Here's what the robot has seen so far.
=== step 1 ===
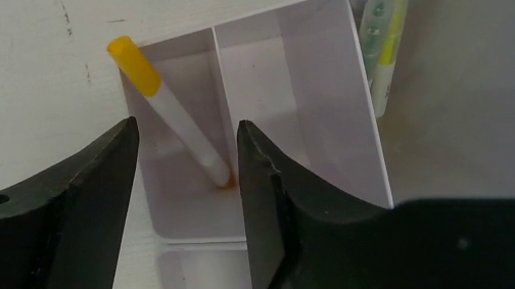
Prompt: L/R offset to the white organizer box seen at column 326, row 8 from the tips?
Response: right by 2 inches

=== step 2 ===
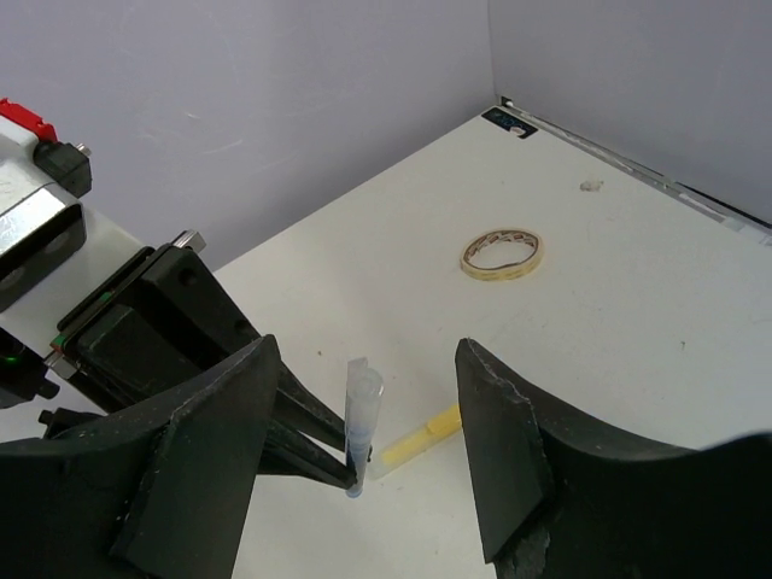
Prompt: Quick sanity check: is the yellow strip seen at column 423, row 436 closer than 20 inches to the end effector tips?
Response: yes

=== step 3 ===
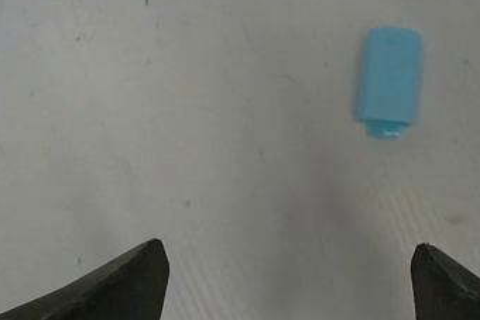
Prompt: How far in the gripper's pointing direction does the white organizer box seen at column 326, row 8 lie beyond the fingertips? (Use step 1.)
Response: 2 inches

